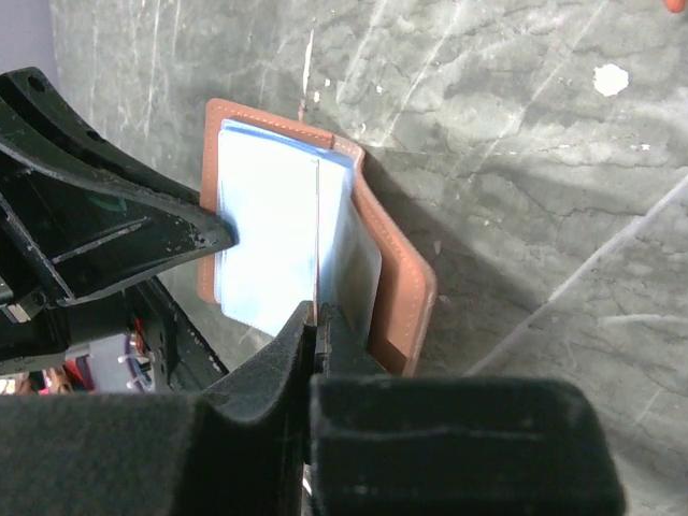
1. Distance of the spot at (309, 181) from the lens? I need it in cm. Round it.
17 centimeters
2. Between the spot at (501, 390) and the spot at (576, 319), which is at greater depth?
the spot at (576, 319)
3. What's the distance to the spot at (536, 317) from the camera position? I need it in cm. Round it.
13 centimeters
4. Please report the distance between the lens and the spot at (249, 85). I need it in cm. Round it.
23 centimeters
5. Which is nearest the camera out of the spot at (283, 72) and the spot at (474, 388)?
the spot at (474, 388)
6. Using depth, how far is the spot at (576, 319) from the spot at (536, 317)? I need it in cm. Round it.
1 centimeter
